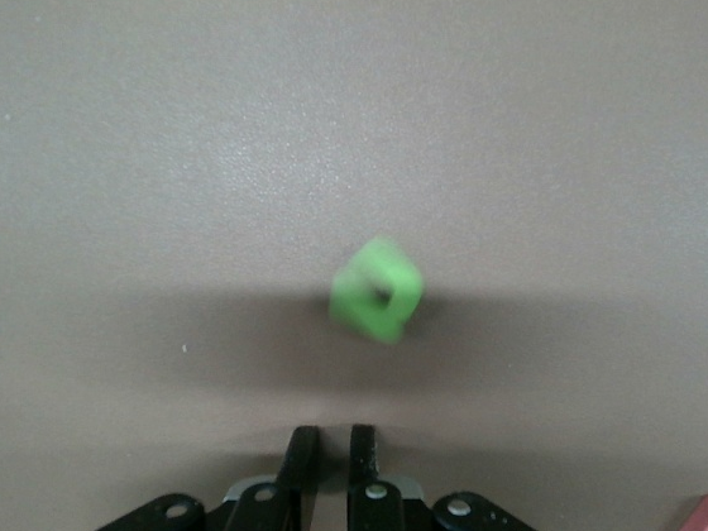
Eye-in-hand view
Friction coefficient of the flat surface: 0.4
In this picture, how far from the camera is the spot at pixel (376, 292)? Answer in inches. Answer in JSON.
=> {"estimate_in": 6.1}
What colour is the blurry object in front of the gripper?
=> Bright green.
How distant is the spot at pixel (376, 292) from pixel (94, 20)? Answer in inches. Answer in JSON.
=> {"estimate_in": 4.7}
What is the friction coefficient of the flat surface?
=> 0.4
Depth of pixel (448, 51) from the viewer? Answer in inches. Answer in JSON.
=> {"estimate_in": 6.0}
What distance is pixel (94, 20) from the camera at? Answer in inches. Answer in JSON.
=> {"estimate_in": 5.9}
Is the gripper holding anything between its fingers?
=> No, it isn't.
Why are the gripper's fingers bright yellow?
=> They aren't yellow; they're black.
